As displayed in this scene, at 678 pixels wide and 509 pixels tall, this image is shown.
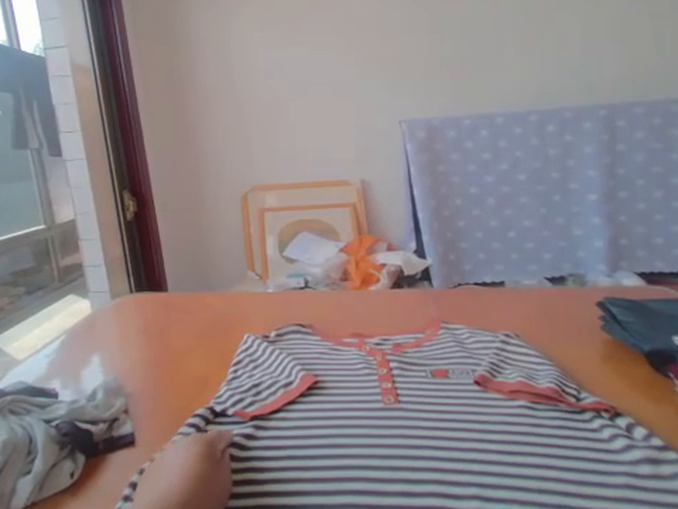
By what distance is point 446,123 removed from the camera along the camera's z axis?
4.740ft

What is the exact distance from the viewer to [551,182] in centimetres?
156.2

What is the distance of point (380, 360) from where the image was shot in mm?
772

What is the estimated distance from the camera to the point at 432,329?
2.909ft

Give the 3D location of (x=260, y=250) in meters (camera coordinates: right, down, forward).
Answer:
(-0.328, -0.031, 1.859)

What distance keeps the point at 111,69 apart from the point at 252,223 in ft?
3.059

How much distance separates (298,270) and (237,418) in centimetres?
110.9

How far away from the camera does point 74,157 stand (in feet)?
4.876

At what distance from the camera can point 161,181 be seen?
180.9 cm

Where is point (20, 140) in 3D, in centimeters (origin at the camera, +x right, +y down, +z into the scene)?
(-190.6, -87.7, 231.7)

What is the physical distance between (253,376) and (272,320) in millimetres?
307

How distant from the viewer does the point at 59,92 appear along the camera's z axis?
1.371m

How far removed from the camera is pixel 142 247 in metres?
1.643

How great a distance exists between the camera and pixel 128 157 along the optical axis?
1468 millimetres

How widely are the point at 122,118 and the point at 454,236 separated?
1.269 metres

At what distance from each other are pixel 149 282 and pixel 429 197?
1115mm

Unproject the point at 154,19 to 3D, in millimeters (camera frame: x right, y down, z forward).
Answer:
(-778, -1310, 1579)

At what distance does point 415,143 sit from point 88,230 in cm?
128.2
